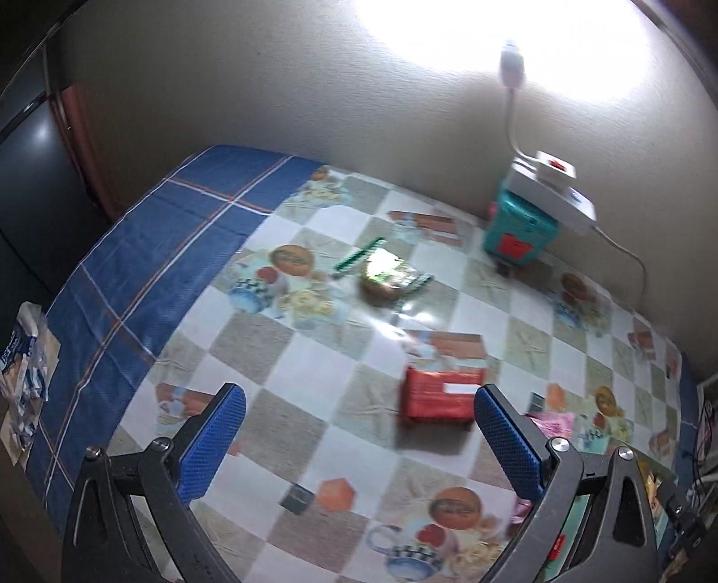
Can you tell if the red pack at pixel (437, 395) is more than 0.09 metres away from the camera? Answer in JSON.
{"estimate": true}
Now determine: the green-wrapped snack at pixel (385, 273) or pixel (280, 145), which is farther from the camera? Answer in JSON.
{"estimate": "pixel (280, 145)"}
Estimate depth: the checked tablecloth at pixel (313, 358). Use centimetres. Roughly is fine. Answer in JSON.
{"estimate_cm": 24}
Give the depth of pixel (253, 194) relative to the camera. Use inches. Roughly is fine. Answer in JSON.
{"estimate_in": 14}
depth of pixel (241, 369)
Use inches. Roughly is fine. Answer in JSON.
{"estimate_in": 9}
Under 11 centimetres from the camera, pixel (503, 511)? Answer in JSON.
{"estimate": false}
